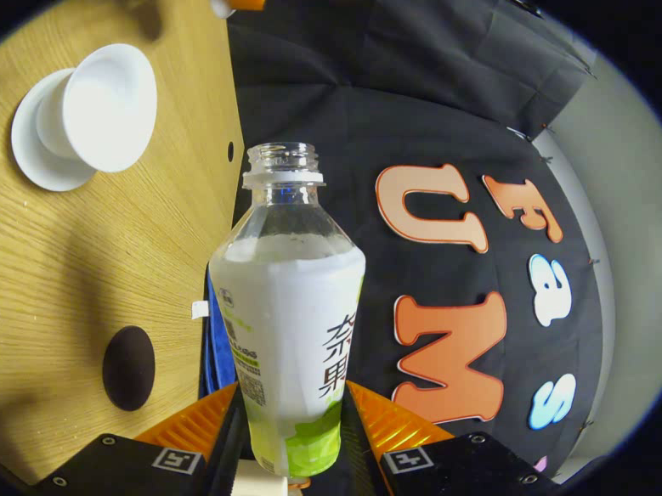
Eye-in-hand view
Input: Taking depth into account, what's the distance between pixel 498,393 and pixel 386,304 (m)? Tell me briefly.
Output: My estimate is 0.384 m.
Input: camera to pixel 498,393 distance pls
Report lengths in m. Tell me briefly.
Output: 0.450 m, roughly.
Input: How far would I have to move to get from pixel 460,400 to pixel 444,280 in a straight line (m)? Tell me briefly.
Output: It comes to 0.299 m.
